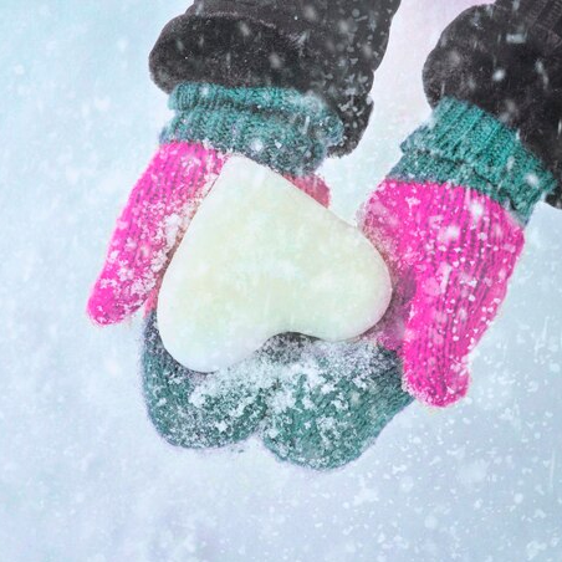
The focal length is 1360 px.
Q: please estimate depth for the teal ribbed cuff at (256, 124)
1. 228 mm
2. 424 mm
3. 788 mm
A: 3.
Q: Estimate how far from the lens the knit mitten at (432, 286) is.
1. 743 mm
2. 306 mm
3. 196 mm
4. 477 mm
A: 1.
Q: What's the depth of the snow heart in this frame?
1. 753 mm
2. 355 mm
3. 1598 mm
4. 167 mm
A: 1.
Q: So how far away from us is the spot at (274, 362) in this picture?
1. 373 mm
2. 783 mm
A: 2.
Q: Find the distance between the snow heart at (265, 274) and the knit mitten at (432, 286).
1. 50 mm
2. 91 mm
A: 2.
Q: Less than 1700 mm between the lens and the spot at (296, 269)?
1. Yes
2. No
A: 1.
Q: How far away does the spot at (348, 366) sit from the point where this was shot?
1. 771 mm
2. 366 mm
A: 1.
